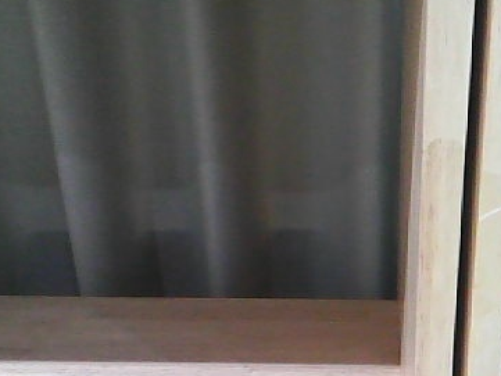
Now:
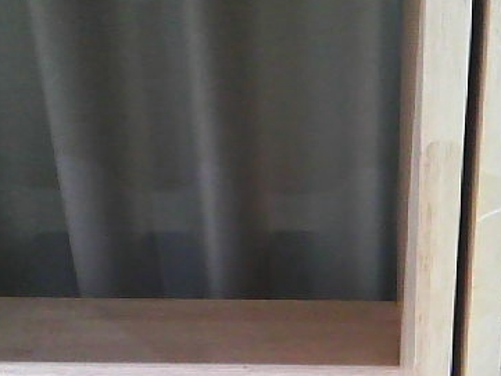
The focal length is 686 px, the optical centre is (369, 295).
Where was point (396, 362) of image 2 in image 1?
[397, 362]
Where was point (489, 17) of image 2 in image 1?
[491, 14]
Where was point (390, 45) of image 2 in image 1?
[391, 43]
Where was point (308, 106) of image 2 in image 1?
[309, 104]
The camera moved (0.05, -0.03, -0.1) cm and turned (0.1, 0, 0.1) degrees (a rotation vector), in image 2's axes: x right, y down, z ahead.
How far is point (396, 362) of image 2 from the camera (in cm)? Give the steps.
Match in image 1: (397, 362)
Lens distortion: small
Without the rotation = (397, 362) rotated by (-0.1, 0, -0.1) degrees = (397, 363)
Parallax in x = 397 - 396 = 1 px, too small to triangulate
Estimated depth ≈ 48.5 cm
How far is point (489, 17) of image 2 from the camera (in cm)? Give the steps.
Match in image 1: (491, 14)
Lens distortion: small
Without the rotation = (491, 14) rotated by (-0.1, 0, -0.1) degrees = (490, 15)
Parallax in y = 15 - 17 = -2 px, too small to triangulate
Estimated depth ≈ 26.7 cm
